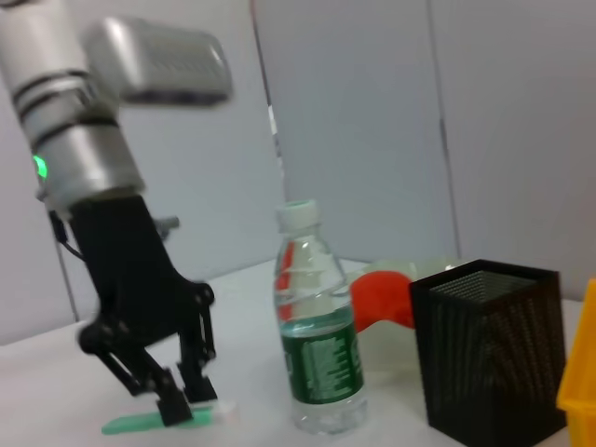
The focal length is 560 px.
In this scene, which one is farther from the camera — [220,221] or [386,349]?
[220,221]

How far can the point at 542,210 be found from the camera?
24.66 inches

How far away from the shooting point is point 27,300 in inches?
34.31

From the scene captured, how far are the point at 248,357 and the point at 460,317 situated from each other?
322 millimetres

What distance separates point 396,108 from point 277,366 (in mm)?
390

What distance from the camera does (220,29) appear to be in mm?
981

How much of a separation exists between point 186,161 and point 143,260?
62.3 cm

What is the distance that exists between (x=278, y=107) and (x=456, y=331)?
2.370ft

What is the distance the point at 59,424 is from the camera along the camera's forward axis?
0.55 meters

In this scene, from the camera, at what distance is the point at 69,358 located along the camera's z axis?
0.74 metres

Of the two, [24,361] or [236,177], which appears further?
[236,177]

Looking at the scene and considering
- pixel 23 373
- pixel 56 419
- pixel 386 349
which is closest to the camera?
pixel 386 349

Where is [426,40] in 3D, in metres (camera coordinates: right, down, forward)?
(0.150, -0.227, 0.699)

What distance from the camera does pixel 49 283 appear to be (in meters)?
0.89

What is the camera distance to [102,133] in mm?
371

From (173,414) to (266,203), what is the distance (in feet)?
2.32

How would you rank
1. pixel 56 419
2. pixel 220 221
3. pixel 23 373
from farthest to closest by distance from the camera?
pixel 220 221 > pixel 23 373 > pixel 56 419

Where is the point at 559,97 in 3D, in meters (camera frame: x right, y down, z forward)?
(0.257, -0.129, 0.575)

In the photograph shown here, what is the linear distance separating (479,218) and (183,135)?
1.705 ft

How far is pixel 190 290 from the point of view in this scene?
0.39 metres

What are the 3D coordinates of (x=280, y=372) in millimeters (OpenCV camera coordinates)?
(-24, 151, 573)

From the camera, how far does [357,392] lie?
436mm

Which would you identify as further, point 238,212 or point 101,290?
point 238,212
